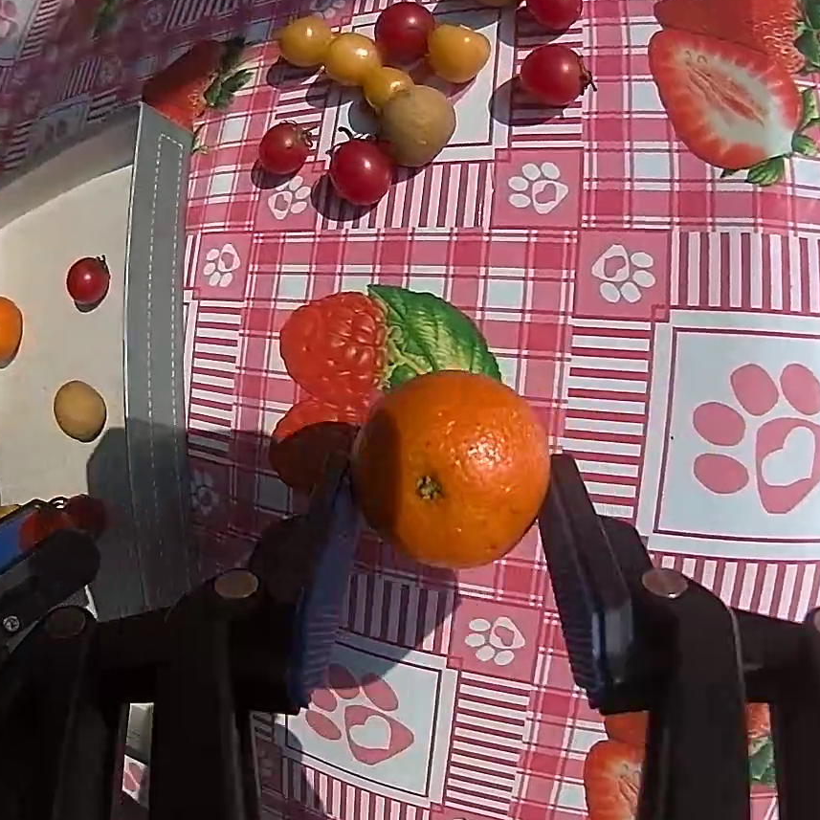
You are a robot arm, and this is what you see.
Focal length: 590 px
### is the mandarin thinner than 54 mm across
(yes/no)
Yes

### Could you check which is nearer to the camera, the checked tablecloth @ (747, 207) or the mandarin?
The mandarin

